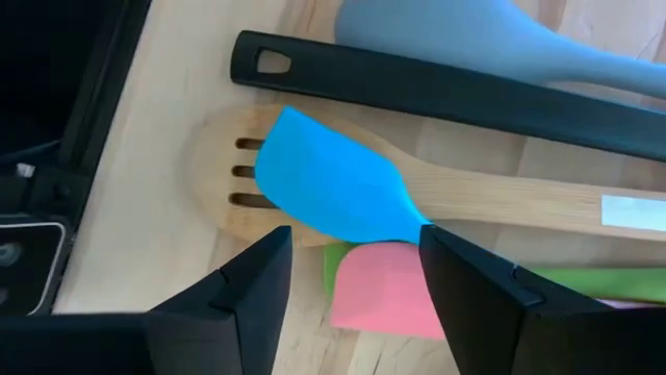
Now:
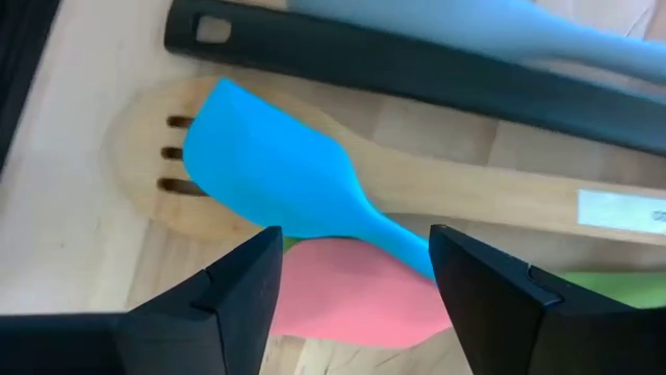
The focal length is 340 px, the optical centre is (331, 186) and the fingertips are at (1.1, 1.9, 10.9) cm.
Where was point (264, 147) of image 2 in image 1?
[328, 165]
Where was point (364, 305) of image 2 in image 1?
[417, 300]
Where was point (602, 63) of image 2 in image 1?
[617, 84]
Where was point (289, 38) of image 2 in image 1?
[342, 69]
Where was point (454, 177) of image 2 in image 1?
[488, 187]
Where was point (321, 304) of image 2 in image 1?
[374, 300]
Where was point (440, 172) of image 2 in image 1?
[476, 182]
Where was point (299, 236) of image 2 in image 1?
[355, 241]
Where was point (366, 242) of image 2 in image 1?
[415, 244]
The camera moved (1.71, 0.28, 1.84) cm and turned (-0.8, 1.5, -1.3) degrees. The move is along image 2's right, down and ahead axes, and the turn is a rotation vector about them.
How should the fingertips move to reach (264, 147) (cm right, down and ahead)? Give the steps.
Same point in image 1: (328, 165)
Lens distortion: small
Corrected for the turn = (328, 165) rotated by (0.8, -1.5, 1.3) degrees = (320, 160)
Parallax in x = 320 − 264 = 56 px
Pixels from centre = 320 − 331 = -11 px
Depth = (focal length × move right − pixels from centre × move ahead) ÷ parallax = (340 × 1.71 − (-11) × 1.84) ÷ 56 = (581.4 − (-20.24)) ÷ 56 = 601.64 ÷ 56 = 10.7 cm
Right of the camera = (x − centre x) × depth ÷ focal length = (264 − 331) × 10.7 ÷ 340 = -2.1 cm
Down from the camera = (y − centre y) × depth ÷ focal length = (147 − 186) × 10.7 ÷ 340 = -1.2 cm
Offset = (right, down, depth) − fingertips = (-2.1, -1.2, 10.7) − (1.1, 1.9, 10.9) = (-3.2, -3.1, -0.2) cm
Between the fingers? no
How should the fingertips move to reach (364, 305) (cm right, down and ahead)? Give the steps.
Same point in image 1: (417, 300)
Lens distortion: small
Corrected for the turn = (417, 300) rotated by (0.8, -1.5, 1.3) degrees = (405, 296)
Parallax in x = 405 − 364 = 41 px
Pixels from centre = 405 − 331 = 74 px
Depth = (focal length × move right − pixels from centre × move ahead) ÷ parallax = (340 × 1.71 − 74 × 1.84) ÷ 41 = (581.4 − 136.16) ÷ 41 = 445.24 ÷ 41 = 10.9 cm
Right of the camera = (x − centre x) × depth ÷ focal length = (364 − 331) × 10.9 ÷ 340 = 1.1 cm
Down from the camera = (y − centre y) × depth ÷ focal length = (305 − 186) × 10.9 ÷ 340 = 3.8 cm
Offset = (right, down, depth) − fingertips = (1.1, 3.8, 10.9) − (1.1, 1.9, 10.9) = (0.0, 1.9, 0.0) cm
Between the fingers? no
